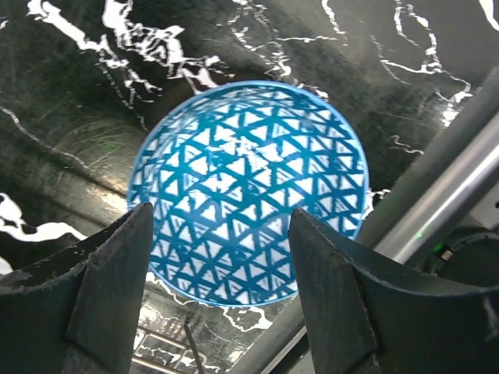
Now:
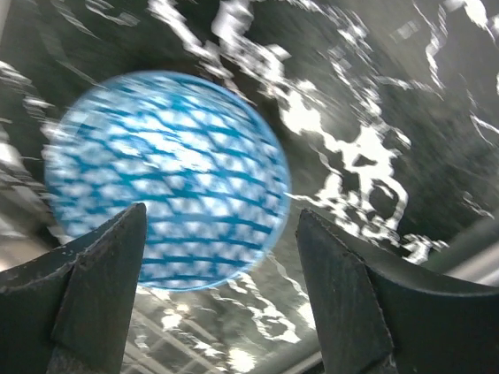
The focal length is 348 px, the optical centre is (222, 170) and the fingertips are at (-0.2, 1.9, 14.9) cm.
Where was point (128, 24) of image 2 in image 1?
[9, 32]
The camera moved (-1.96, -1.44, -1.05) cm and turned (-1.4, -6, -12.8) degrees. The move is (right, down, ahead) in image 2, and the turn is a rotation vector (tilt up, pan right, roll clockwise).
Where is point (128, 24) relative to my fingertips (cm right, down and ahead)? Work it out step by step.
In image 1: (9, 32)
Lens distortion: small
Corrected for the turn = (9, 32) rotated by (1.4, 6, 12.8) degrees = (88, -9)
Disparity in x = 88 - 128 = -40 px
Pixels from centre = 88 - 222 = -134 px
Depth = (focal length × move right - pixels from centre × move ahead) / disparity = (348 × (-1.96) - (-134) × (-1.05)) / (-40) = (-682.08 - 140.7) / (-40) = -822.78 / (-40) = 20.6 cm
Right of the camera ≈ -5.6 cm
Down from the camera ≈ -8.8 cm
From the fingertips = (right, down, depth) - fingertips = (-5.6, -8.8, 20.6) - (-0.2, 1.9, 14.9) = (-5.4, -10.7, 5.7) cm
Would closing now pinch that exact spot? no
